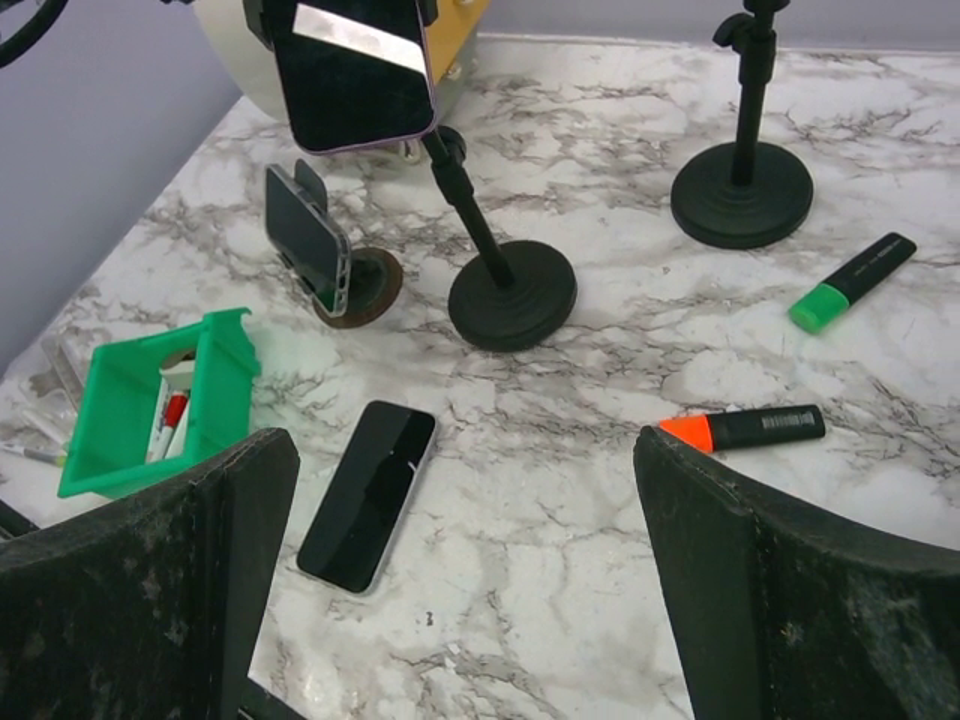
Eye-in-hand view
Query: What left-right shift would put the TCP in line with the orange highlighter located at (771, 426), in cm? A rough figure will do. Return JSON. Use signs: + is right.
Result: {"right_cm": 20}
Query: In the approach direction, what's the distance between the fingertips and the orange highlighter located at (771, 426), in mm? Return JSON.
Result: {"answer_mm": 139}
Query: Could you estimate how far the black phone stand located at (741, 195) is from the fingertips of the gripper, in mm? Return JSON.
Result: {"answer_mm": 430}
